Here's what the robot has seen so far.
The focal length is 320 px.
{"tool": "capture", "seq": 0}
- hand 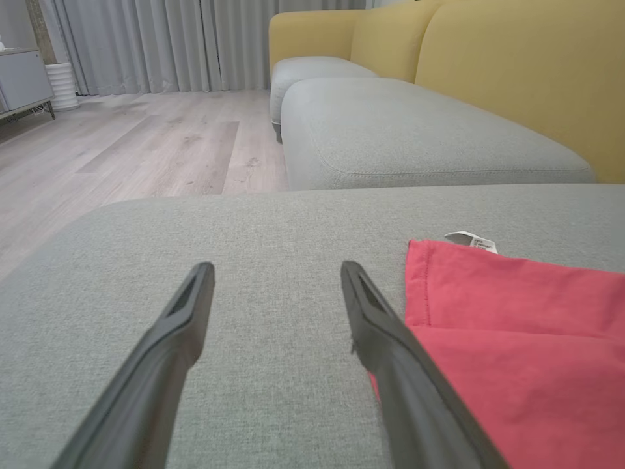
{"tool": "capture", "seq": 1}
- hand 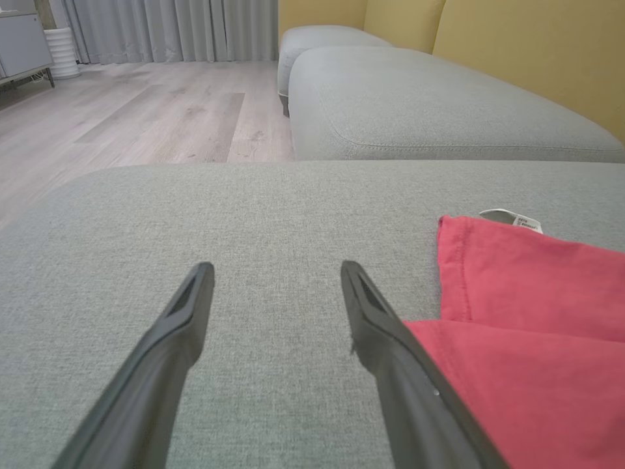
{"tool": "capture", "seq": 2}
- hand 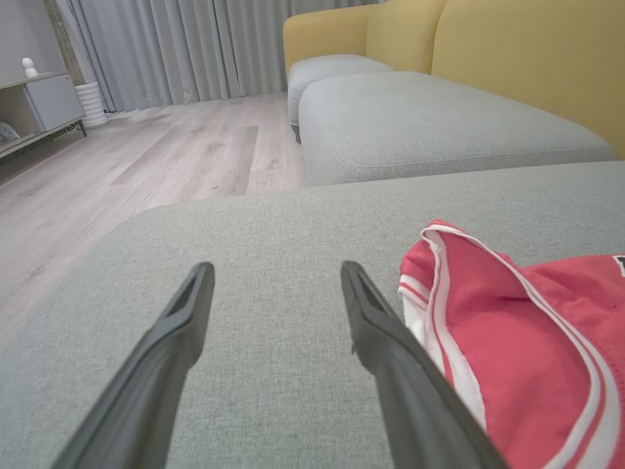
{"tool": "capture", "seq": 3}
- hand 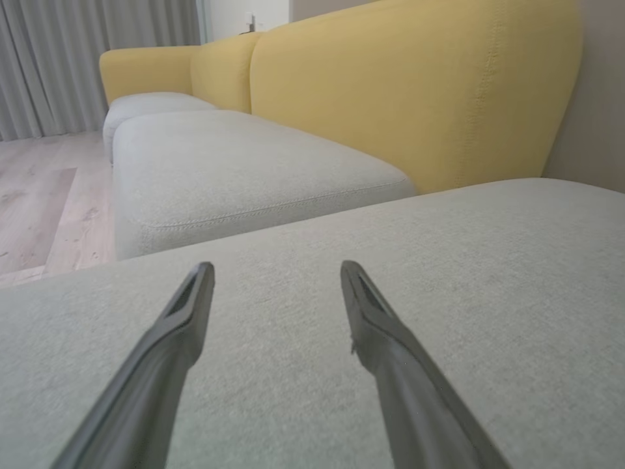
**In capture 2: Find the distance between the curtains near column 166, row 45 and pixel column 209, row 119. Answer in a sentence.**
It's about 1.26 meters.

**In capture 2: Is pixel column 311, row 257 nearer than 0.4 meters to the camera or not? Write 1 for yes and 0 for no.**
1

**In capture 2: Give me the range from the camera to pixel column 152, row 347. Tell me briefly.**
Approximately 0.07 meters.

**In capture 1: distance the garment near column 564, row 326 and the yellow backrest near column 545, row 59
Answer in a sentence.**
It's about 0.95 meters.

